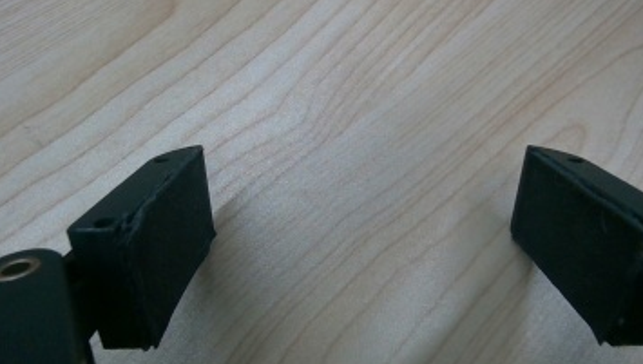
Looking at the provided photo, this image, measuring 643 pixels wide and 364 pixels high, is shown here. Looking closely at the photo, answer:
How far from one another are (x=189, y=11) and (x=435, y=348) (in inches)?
5.24

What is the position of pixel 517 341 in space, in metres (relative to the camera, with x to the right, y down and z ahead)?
(0.048, 0.039, 0.094)

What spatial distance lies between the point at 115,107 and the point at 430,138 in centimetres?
9.8

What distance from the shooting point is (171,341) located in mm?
97

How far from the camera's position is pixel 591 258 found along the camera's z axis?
2.87 inches

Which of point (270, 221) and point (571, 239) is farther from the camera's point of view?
point (270, 221)

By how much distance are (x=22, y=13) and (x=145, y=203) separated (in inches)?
4.69

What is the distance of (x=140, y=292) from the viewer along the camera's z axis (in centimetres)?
6.8

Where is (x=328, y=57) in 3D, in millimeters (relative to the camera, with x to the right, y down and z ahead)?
(2, -41, 131)

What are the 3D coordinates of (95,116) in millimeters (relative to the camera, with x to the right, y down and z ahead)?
(-69, -20, 123)

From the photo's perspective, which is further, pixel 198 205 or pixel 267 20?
pixel 267 20

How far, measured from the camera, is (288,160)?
0.380 ft

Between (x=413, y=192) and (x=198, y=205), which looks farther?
(x=413, y=192)

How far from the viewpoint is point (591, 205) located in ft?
0.23

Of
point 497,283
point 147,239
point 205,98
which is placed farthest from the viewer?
point 205,98

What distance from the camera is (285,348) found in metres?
0.10

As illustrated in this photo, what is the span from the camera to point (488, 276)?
0.329ft

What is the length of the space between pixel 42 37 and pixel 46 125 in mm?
37

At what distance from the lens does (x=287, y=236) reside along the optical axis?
106mm

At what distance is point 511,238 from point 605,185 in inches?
1.37

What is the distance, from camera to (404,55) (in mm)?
130

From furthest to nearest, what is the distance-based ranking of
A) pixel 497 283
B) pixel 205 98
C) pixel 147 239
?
1. pixel 205 98
2. pixel 497 283
3. pixel 147 239
